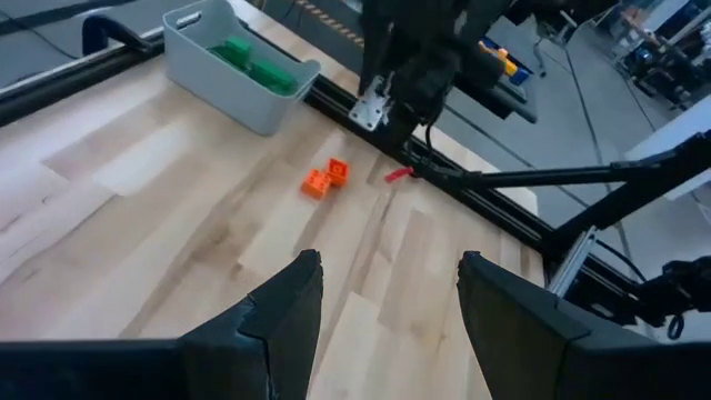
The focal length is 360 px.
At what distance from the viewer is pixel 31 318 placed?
11.31 inches

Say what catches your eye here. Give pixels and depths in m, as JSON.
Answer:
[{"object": "grey bin", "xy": [247, 97], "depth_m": 0.481}]

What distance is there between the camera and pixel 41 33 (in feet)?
4.888

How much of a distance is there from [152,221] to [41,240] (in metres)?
0.090

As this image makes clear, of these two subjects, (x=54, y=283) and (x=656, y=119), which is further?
(x=656, y=119)

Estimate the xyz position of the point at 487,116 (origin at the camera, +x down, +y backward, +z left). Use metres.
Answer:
(-0.723, -2.972, -1.065)

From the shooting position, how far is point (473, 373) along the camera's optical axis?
44.7 cm

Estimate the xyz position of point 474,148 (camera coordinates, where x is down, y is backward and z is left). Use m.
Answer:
(-0.392, -2.558, -0.828)

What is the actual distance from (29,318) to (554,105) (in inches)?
177.01

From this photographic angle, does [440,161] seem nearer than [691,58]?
Yes

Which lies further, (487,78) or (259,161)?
(259,161)

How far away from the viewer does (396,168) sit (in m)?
0.626

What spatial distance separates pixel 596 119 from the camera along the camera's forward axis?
3952 millimetres

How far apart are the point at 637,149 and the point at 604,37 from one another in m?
2.346

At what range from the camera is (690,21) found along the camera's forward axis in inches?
165.49

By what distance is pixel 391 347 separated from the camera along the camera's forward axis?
418 mm

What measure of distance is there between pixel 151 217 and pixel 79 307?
107 millimetres

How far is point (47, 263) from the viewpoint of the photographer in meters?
0.313
